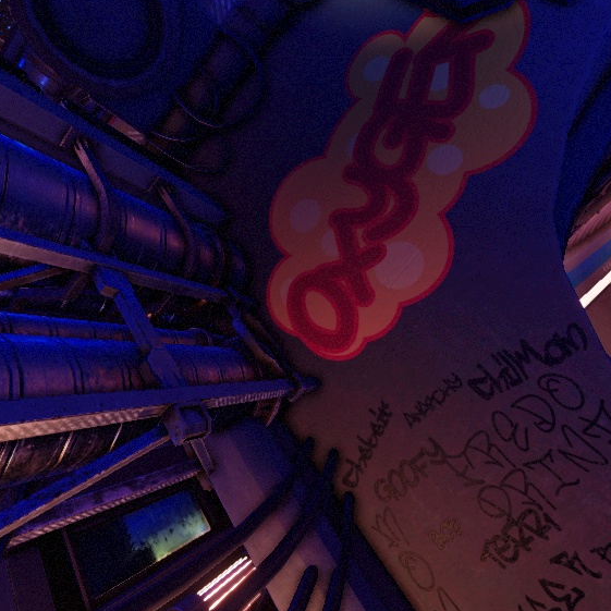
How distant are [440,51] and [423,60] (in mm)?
314

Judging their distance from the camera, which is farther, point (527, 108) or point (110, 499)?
point (527, 108)

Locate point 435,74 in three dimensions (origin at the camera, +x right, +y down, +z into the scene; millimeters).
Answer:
(2379, -4242, 6419)

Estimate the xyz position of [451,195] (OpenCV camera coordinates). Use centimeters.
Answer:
(249, -188, 597)

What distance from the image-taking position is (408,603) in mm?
5305

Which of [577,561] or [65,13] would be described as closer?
[577,561]

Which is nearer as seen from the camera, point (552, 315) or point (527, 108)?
point (552, 315)

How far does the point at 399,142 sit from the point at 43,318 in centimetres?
638

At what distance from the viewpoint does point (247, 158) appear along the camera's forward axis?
8.21 m

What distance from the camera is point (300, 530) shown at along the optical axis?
4.10 metres

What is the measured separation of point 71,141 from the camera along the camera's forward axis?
16.8ft

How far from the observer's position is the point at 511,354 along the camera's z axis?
522 cm

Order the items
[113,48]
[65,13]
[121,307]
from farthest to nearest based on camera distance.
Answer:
[113,48] → [65,13] → [121,307]

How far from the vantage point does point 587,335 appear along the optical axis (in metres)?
4.84

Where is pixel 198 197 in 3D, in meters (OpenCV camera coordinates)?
(-2.23, -2.25, 7.29)

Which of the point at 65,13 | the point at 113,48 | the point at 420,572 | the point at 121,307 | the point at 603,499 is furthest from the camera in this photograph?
the point at 113,48

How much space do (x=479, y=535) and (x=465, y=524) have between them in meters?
0.21

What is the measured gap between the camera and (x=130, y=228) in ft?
16.7

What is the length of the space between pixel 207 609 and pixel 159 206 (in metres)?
7.15

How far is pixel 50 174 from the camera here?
4.25m

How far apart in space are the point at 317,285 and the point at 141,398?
428 centimetres

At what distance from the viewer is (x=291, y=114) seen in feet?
25.6

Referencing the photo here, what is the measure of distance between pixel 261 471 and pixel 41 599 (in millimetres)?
3852
